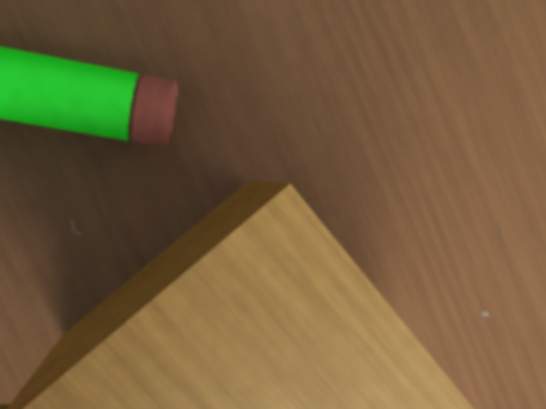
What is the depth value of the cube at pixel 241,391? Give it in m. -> 0.086 m
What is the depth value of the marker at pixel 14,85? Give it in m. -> 0.118 m
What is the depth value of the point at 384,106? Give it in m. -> 0.145 m
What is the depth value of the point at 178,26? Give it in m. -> 0.137 m
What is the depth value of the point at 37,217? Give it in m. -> 0.134 m
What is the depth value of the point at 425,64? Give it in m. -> 0.146 m
